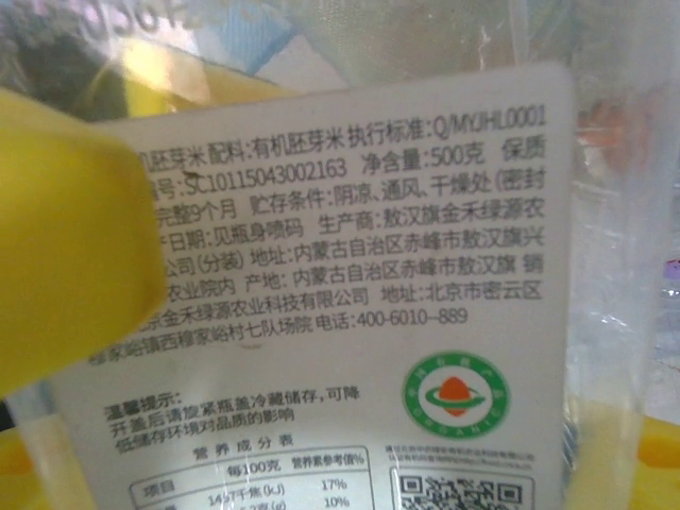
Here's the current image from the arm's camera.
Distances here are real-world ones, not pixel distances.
The distance separating point (591, 258) and point (588, 234) is roughly 1.7 centimetres.
The depth at point (304, 72) is 32.4 centimetres.
The camera sees point (612, 117) at a depth of 27.0 centimetres.
The camera's distance to point (669, 290) comes out to 26.6 centimetres.
Weighing point (26, 460) against point (588, 234) for camera distance, the nearer is point (26, 460).
The picture puts point (647, 310) at a depth of 26.7 centimetres.
The depth of point (591, 258) is 28.7 centimetres.
